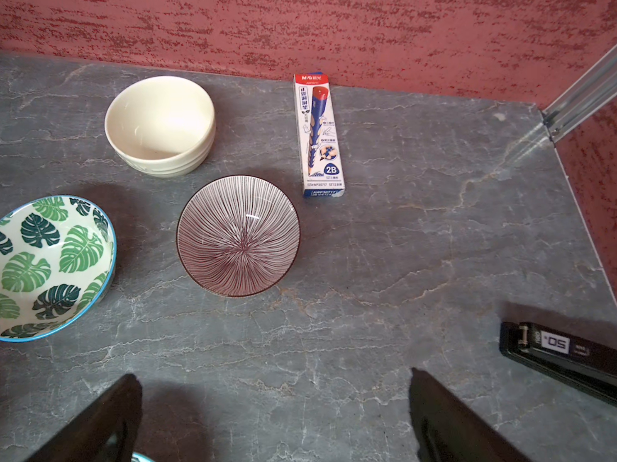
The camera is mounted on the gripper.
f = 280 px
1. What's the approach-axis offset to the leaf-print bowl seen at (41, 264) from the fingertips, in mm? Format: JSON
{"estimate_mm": 173}
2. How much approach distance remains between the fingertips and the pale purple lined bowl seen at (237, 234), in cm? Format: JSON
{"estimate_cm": 20.7}
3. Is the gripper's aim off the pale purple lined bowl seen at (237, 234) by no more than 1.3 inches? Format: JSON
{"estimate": false}
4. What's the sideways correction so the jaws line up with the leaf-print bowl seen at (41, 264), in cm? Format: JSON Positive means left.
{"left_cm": 23.3}
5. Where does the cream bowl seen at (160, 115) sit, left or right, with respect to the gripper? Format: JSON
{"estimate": "left"}
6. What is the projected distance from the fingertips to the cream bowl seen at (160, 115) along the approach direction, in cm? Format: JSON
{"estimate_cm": 29.9}
